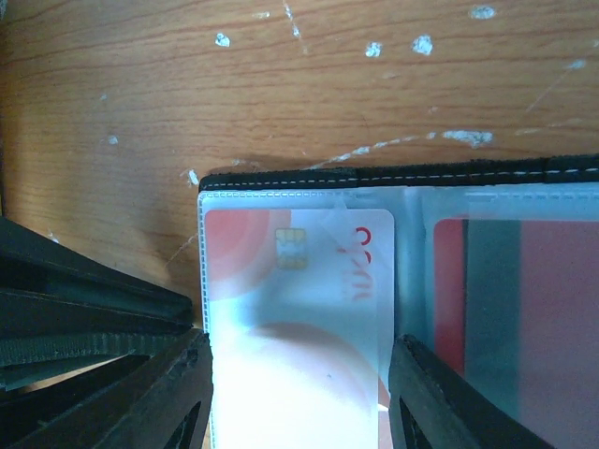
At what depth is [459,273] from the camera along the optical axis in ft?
0.283

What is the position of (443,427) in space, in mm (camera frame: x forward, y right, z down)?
(62, 24, 35)

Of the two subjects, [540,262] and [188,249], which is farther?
[188,249]

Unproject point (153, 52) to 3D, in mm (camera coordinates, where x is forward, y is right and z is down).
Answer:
(134, -54, -63)

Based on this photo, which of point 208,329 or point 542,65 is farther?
point 208,329

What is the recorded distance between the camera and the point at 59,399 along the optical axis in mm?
111

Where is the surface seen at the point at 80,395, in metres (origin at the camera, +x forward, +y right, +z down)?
(0.112, -0.067, 0.053)

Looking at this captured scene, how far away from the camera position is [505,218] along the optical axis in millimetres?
81

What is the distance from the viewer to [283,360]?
104 millimetres

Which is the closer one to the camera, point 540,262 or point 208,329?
point 540,262

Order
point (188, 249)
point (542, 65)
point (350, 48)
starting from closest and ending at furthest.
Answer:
point (542, 65) < point (350, 48) < point (188, 249)

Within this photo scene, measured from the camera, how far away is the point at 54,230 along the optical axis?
187 mm

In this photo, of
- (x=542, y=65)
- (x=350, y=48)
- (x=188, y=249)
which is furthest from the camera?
(x=188, y=249)

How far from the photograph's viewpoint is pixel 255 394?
10.9 cm

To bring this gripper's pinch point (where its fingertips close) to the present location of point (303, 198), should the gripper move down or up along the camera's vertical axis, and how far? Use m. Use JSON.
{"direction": "up", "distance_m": 0.039}

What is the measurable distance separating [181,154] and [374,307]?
8.8 centimetres

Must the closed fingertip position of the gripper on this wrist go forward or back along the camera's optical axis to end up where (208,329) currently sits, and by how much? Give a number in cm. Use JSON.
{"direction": "forward", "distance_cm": 1.8}

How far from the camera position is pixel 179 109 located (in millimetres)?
131

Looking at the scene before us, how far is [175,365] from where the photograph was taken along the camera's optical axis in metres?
0.071

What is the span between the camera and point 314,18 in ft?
0.331

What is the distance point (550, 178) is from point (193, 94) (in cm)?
10.9

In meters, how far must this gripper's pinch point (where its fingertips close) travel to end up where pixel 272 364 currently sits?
0.016

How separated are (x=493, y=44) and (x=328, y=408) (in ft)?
0.325

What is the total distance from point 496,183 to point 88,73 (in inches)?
6.43

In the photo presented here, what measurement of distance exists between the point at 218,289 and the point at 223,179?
0.036 meters

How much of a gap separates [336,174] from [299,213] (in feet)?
0.049

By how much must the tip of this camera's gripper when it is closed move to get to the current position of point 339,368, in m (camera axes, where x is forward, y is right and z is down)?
(0.002, 0.009, 0.006)
